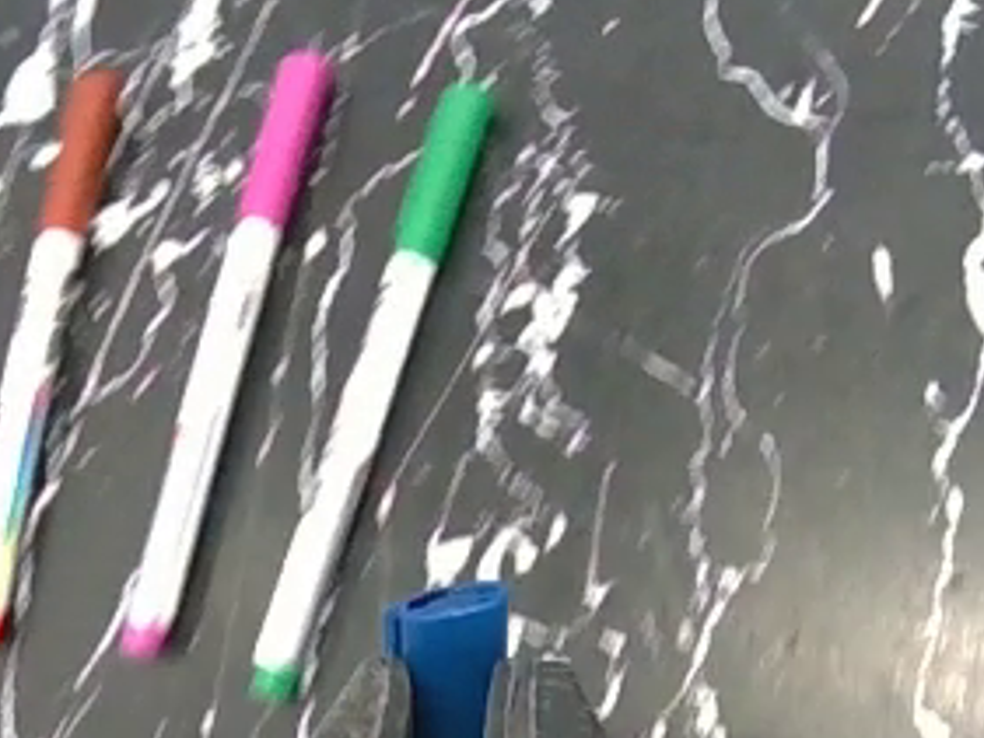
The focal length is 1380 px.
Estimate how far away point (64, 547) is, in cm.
32.5
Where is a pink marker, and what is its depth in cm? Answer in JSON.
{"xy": [306, 78], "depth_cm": 31.7}
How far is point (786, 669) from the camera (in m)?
0.272
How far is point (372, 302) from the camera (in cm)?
31.3
